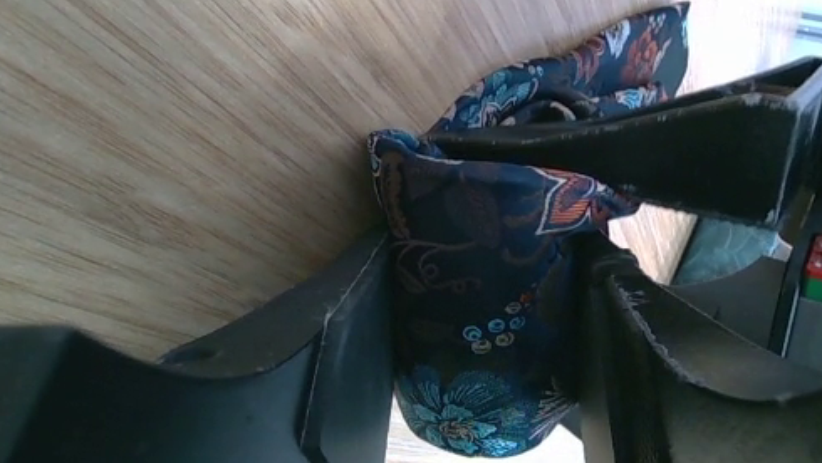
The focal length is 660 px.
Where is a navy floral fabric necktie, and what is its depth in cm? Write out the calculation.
Position in the image: (485, 302)
Opposite edges: (372, 161), (582, 232)
Span in the image = √((582 − 372)² + (232 − 161)²) = 222 px
Actual span ≈ 4.2 cm
Distance from the camera = focal length × actual span ÷ span in the image = 660 × 4.2 ÷ 222 = 12.5 cm
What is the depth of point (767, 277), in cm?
18.9
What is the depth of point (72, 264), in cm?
8.8
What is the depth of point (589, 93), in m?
0.209
